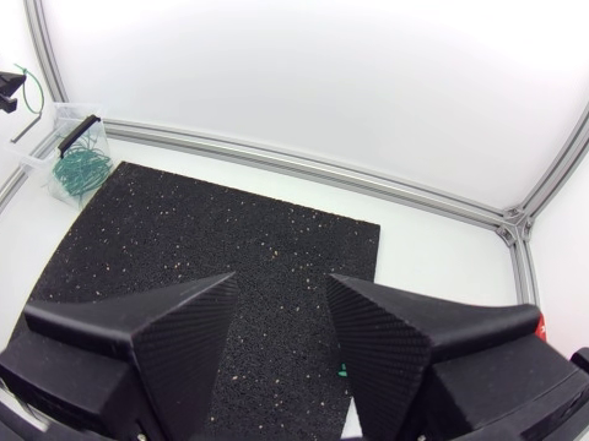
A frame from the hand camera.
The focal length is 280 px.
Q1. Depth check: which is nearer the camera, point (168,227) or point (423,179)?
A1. point (168,227)

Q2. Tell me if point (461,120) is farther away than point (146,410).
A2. Yes.

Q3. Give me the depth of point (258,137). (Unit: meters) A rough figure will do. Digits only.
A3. 0.60

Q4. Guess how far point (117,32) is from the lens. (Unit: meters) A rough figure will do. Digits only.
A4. 0.42

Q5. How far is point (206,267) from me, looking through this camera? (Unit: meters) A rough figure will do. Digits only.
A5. 0.44

